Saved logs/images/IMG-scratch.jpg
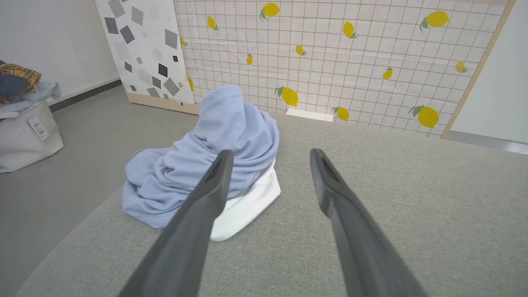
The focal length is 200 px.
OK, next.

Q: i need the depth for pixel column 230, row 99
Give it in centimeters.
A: Around 27 centimetres
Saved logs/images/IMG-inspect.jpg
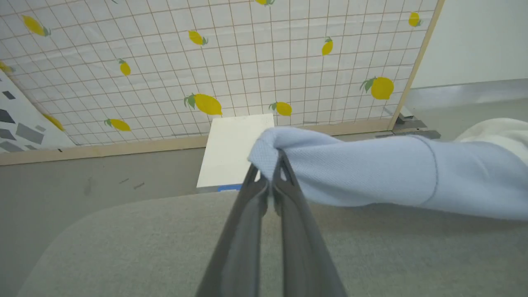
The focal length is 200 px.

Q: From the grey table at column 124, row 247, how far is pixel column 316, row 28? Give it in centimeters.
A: Around 61 centimetres
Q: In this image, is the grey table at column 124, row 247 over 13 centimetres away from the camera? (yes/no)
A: Yes
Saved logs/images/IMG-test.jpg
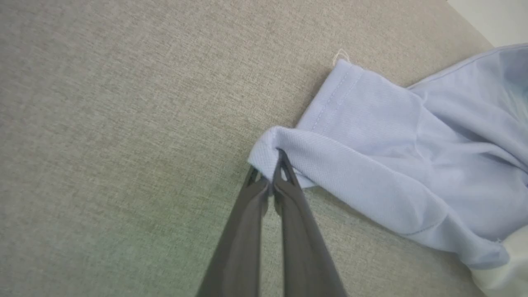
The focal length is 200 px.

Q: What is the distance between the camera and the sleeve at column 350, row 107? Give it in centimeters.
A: Around 14 centimetres
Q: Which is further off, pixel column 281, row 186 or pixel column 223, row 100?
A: Pixel column 223, row 100
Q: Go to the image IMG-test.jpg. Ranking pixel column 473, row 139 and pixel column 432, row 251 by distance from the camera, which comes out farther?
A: Pixel column 473, row 139
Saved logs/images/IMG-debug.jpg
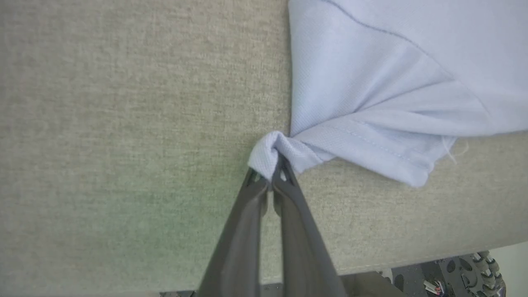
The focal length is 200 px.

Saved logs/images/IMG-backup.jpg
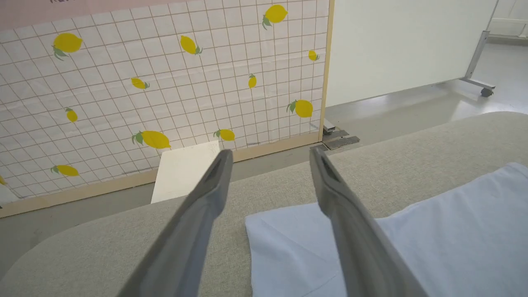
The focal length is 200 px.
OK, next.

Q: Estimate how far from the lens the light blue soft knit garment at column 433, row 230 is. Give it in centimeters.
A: Around 23 centimetres
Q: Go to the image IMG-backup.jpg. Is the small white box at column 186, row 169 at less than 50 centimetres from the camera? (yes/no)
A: No
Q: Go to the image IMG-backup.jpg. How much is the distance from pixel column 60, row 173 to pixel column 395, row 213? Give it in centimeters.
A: Around 104 centimetres
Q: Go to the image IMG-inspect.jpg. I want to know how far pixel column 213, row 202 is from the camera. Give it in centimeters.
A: Around 26 centimetres
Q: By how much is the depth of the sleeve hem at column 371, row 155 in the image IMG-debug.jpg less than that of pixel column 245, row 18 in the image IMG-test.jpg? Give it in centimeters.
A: 3 centimetres
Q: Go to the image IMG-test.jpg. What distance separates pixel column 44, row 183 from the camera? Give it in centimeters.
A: Around 9 centimetres
